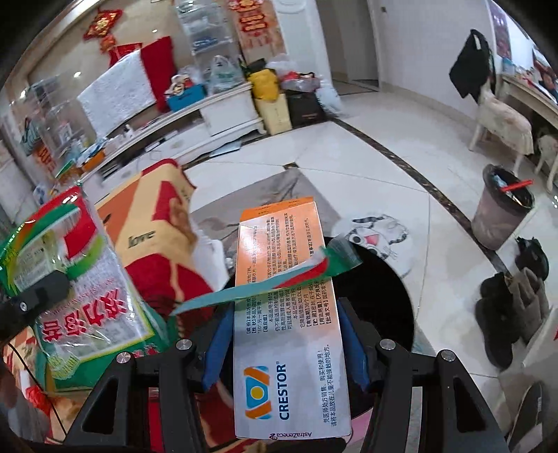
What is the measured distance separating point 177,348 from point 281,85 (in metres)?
1.845

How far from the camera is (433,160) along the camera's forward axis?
1.084 m

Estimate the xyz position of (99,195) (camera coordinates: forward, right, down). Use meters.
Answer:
(1.507, -1.680, -0.347)

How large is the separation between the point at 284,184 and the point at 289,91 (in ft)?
3.178

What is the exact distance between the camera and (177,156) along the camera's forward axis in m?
1.586

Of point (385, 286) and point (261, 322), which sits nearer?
point (261, 322)

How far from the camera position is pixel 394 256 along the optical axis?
1.781 feet

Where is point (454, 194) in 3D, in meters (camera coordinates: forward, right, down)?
(0.862, 0.921, -0.196)

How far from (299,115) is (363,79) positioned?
2.437 metres

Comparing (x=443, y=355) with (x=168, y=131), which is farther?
(x=168, y=131)

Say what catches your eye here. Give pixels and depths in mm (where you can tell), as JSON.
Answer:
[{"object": "black bin", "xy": [380, 300]}, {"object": "orange-and-white Crestor box", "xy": [289, 335], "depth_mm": 93}]

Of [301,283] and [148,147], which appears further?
[148,147]

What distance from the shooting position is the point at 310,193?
1.058 m

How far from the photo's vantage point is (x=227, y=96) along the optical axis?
1401 mm

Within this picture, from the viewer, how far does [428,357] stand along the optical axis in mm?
60

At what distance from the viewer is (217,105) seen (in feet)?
4.714

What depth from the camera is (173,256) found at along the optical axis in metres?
0.300

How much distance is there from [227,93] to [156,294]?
160.3 centimetres
